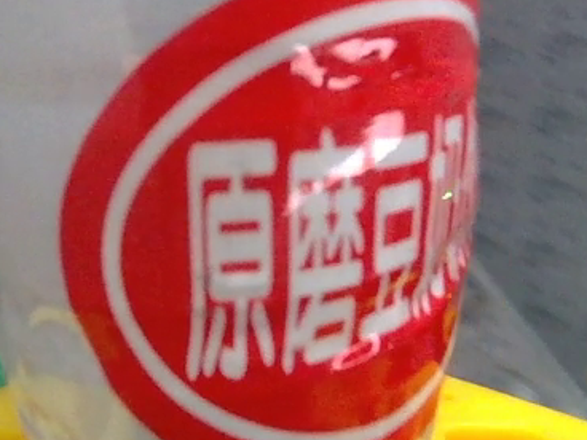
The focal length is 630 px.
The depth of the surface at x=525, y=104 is 79 cm.
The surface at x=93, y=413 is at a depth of 6 cm.
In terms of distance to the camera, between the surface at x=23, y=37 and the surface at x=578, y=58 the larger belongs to the surface at x=578, y=58.
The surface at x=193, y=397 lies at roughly 5 cm from the camera.
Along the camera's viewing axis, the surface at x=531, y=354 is 77 cm out.
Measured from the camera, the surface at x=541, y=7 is 74 cm away.
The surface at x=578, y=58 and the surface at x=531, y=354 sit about 34 cm from each other.
